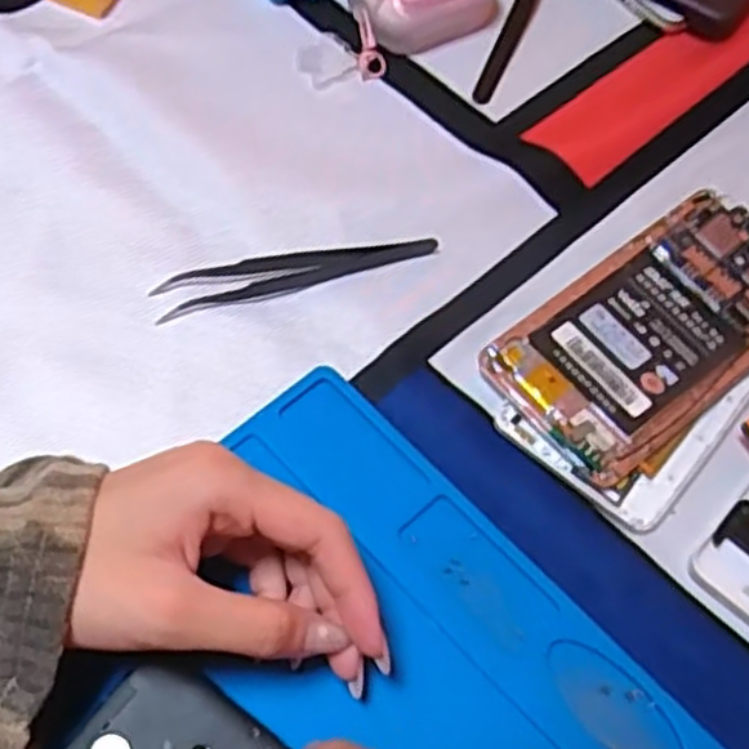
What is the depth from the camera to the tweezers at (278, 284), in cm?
36.9
